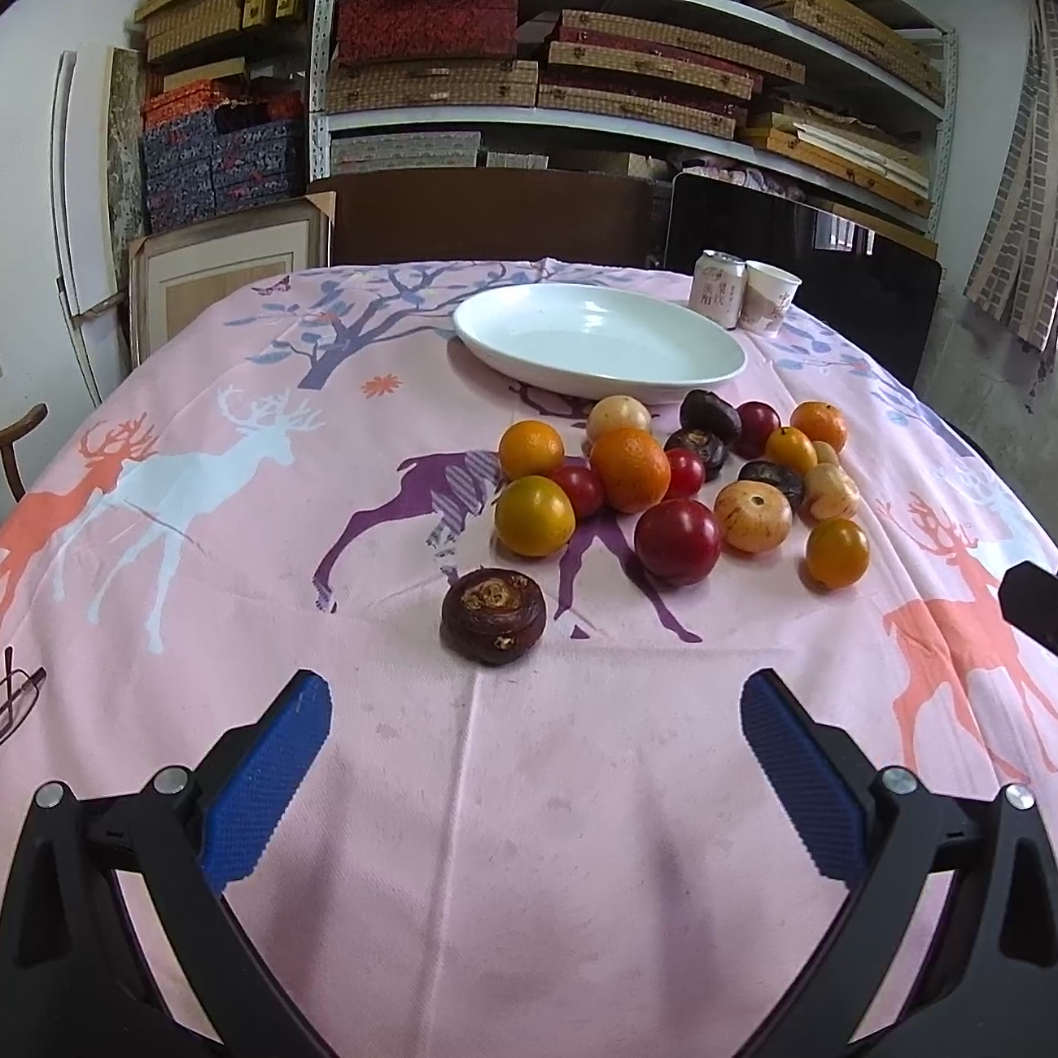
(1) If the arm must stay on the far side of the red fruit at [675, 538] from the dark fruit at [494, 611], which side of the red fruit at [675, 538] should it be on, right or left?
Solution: right
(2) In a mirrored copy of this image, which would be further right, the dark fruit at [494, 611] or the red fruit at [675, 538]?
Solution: the dark fruit
